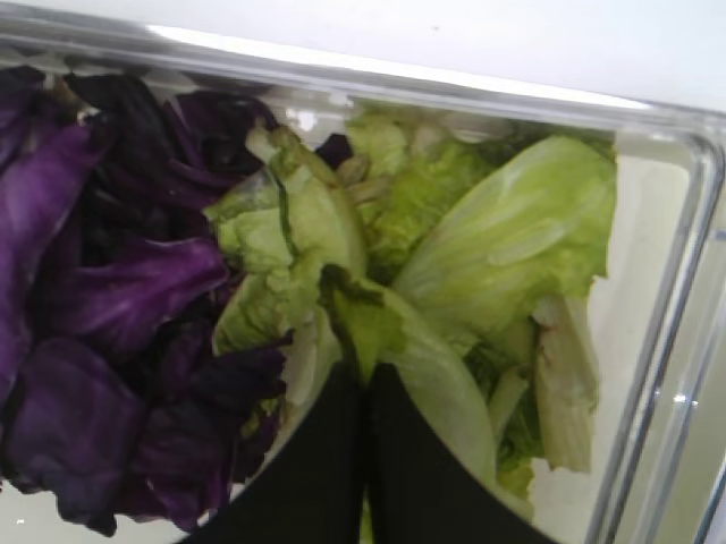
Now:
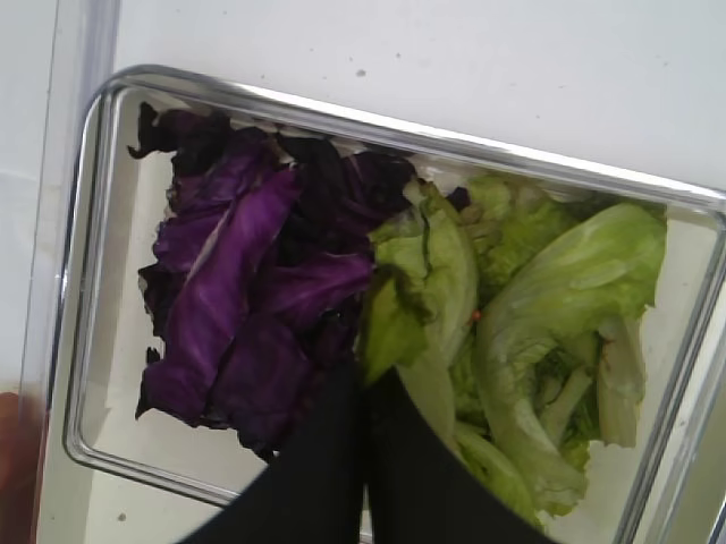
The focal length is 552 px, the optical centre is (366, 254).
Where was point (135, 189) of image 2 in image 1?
out of view
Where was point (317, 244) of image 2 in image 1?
[137, 229]
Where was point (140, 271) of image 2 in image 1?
out of view
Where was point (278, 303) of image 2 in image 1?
[88, 319]
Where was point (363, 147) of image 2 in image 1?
[193, 85]
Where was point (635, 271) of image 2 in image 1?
[578, 231]
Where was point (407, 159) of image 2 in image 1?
[259, 98]
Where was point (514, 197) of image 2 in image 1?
[410, 142]
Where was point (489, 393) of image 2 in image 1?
hidden
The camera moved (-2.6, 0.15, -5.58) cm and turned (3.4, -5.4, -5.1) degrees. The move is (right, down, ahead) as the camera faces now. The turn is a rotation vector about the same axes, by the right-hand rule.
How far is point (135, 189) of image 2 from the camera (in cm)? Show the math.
In image 1: out of view, so can't triangulate
Depth ≈ 23.0 cm
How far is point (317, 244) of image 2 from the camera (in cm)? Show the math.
In image 1: (137, 229)
Lens distortion: small
Without the rotation = (137, 229) rotated by (-3.4, 5.4, 5.1) degrees = (198, 245)
Shift in x = 198 − 317 = -119 px
Pixels from centre = 198 − 366 = -168 px
Depth = (focal length × move right − pixels from centre × move ahead) / shift = (552 × (-2.6) − (-168) × (-5.58)) / (-119) = (-1435.2 − 937.44) / (-119) = -2372.64 / (-119) = 19.9 cm
